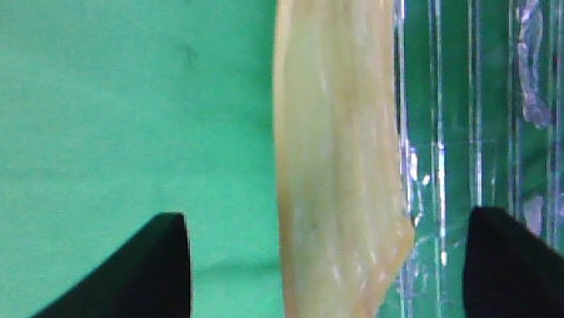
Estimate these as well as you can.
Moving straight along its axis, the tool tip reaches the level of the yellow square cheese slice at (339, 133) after 23 millimetres.
